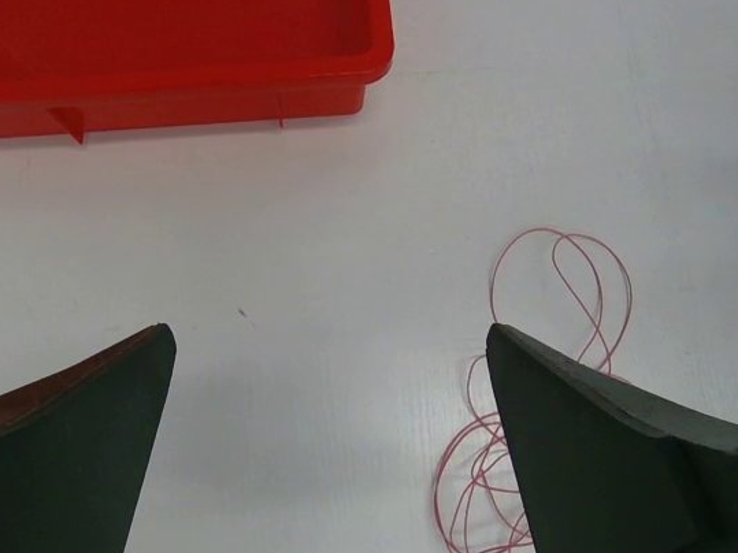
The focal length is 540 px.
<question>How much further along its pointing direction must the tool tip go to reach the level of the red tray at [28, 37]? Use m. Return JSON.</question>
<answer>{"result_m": 0.333}</answer>
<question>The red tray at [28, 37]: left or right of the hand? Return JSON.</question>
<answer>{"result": "left"}</answer>
